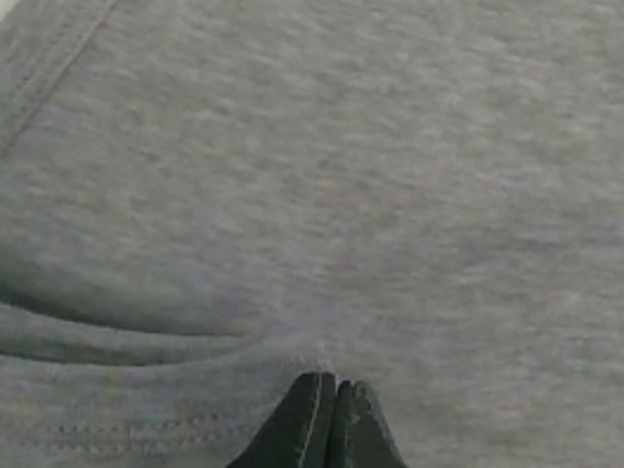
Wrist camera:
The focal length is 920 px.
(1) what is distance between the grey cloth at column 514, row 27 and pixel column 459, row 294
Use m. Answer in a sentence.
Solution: The straight-line distance between the grey cloth at column 514, row 27 and pixel column 459, row 294 is 0.062 meters.
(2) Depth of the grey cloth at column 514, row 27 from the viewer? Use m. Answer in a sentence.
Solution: Looking through the camera, the grey cloth at column 514, row 27 is about 0.209 meters away.
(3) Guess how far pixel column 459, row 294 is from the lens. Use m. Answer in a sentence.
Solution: Pixel column 459, row 294 has a depth from the camera of 0.208 meters.
